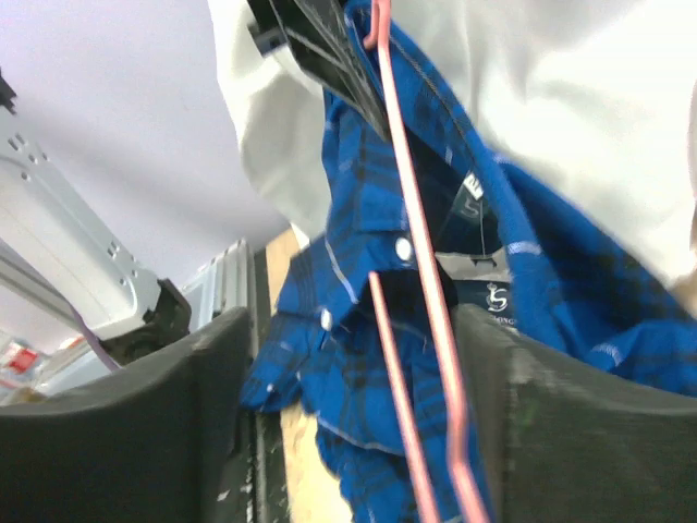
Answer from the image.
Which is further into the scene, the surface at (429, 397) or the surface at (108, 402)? The surface at (429, 397).
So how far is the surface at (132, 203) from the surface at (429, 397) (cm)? ~57.8 centimeters.
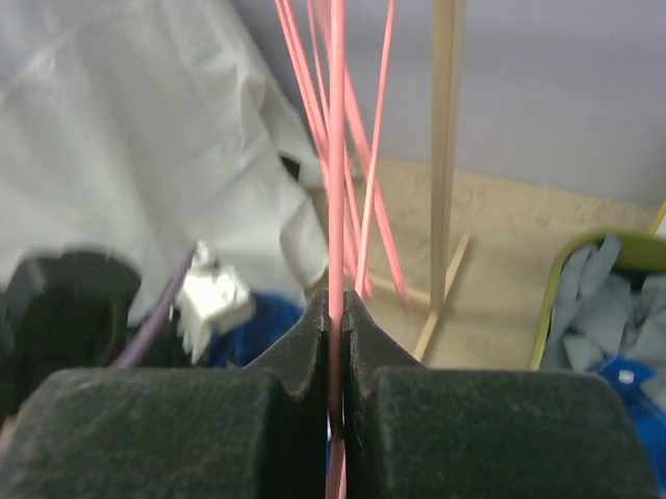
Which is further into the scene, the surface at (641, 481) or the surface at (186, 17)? The surface at (186, 17).
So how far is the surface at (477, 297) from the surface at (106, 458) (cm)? ~61.1 centimeters.
